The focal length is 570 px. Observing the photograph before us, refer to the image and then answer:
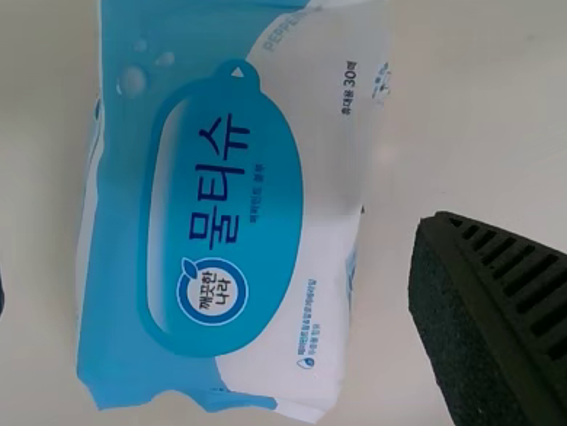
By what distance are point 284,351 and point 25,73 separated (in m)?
0.128

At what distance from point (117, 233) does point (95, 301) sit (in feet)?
0.065

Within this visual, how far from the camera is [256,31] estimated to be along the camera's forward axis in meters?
0.138

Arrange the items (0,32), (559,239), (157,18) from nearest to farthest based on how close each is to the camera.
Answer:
(157,18) < (0,32) < (559,239)

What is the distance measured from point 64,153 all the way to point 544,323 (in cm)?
16.2

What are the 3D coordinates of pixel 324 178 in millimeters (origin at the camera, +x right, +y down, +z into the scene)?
(10, -9, 144)

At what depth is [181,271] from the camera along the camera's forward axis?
0.143 m

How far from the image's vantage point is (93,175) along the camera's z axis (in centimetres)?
13.9

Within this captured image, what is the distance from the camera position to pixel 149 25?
135mm

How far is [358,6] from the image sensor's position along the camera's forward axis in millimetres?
144

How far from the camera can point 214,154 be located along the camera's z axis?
0.138m

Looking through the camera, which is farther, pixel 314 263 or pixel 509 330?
pixel 314 263

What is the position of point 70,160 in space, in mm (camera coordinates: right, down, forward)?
(-75, -18, 195)

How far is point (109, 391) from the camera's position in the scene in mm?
155

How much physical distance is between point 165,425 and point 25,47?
147 mm

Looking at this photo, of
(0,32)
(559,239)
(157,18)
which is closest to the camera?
(157,18)

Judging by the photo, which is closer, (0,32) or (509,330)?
(509,330)

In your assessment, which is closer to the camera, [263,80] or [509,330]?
[509,330]

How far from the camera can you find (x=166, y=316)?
0.482ft

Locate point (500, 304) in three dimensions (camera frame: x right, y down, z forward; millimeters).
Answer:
(33, 14, 89)

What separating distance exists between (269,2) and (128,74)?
40 millimetres

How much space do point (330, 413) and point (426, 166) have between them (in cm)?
9.9

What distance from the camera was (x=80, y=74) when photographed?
189mm
